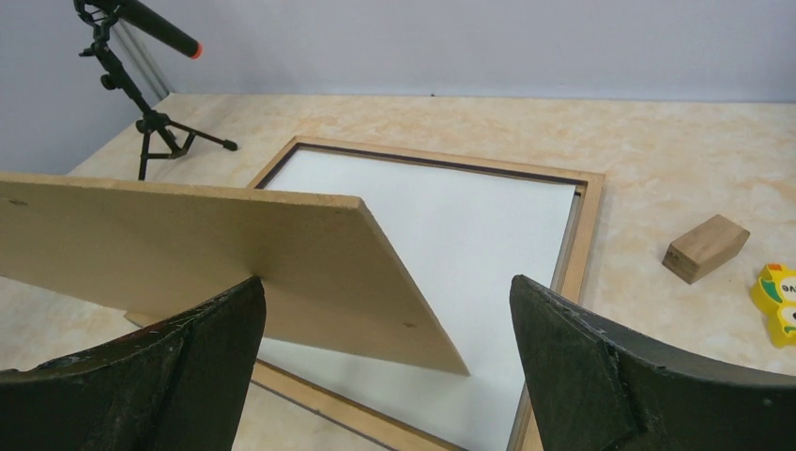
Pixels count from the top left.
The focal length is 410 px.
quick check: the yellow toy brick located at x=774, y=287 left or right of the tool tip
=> Right
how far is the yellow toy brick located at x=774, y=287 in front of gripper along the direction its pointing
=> About 90 millimetres
